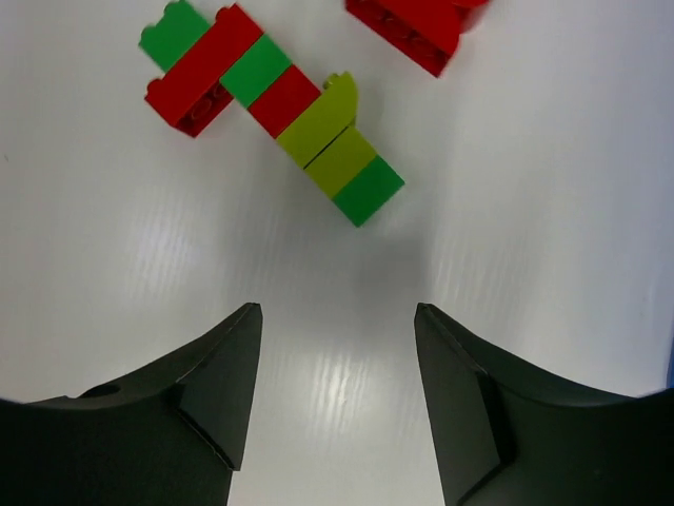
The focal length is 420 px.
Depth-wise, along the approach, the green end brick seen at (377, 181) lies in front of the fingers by 7.6 cm.
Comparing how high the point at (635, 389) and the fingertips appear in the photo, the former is lower.
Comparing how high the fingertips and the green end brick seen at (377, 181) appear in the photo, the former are lower.
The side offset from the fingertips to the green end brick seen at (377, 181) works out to 1.9 cm right.
